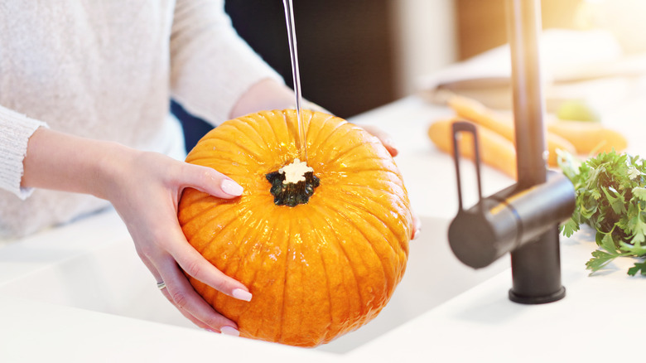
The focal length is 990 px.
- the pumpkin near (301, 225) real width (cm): 18.1
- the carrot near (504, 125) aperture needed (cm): 2.4
